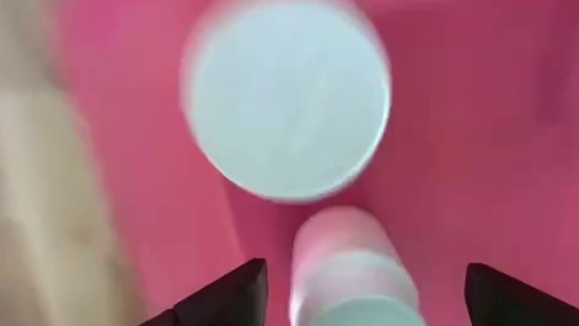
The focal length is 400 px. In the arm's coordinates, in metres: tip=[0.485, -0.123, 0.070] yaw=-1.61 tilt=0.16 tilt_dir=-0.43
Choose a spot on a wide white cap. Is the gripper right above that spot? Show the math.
Wide white cap: at (285, 94)
Spot straight below the gripper: (374, 283)
Offset right in the image ≈ -0.022 m
Offset up in the image ≈ 0.049 m
Image right, in the arm's axes = (cos(yaw), sin(yaw)) = (cos(-1.61), sin(-1.61)) = (-0.039, -0.999)
Image up, in the arm's axes = (-sin(yaw), cos(yaw)) = (0.999, -0.039)
Move = offset right × image right + offset up × image up = -0.022 × (-0.039, -0.999) + 0.049 × (0.999, -0.039) = (0.050, 0.020) m
New position = tip + move = (0.485, -0.123) + (0.050, 0.020) = (0.535, -0.103) m
Distance to move = √(0.050² + 0.020²) = 0.054 m
Lined up (within 0.02 m)? 0.054 ≥ 0.02, so no
